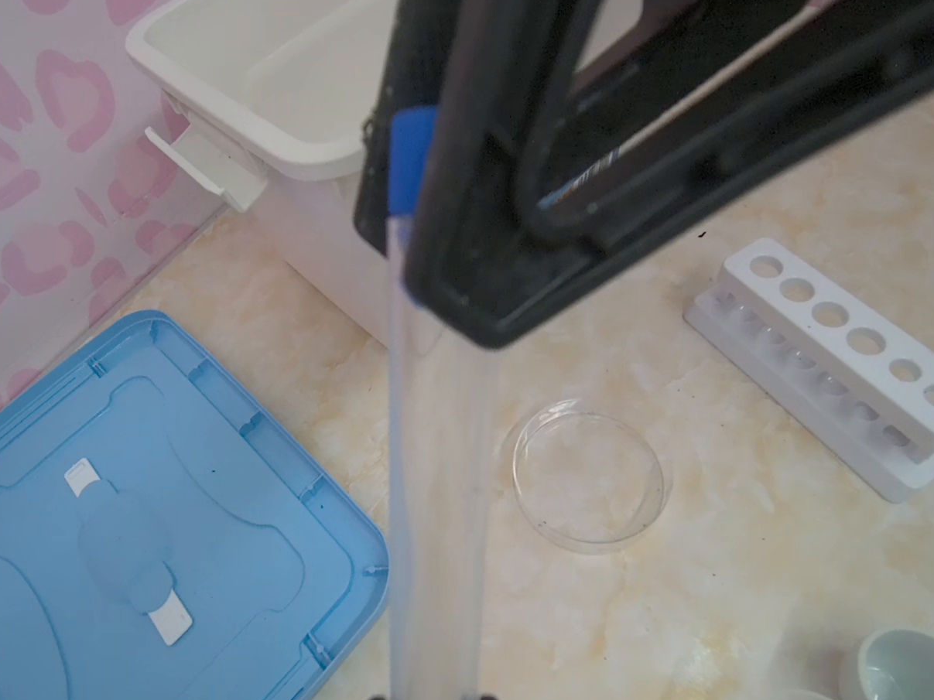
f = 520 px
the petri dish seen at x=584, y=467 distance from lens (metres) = 0.322
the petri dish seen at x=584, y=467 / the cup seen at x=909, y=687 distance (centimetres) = 17.0
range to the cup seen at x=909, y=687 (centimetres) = 22.5
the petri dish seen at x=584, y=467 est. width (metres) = 0.086
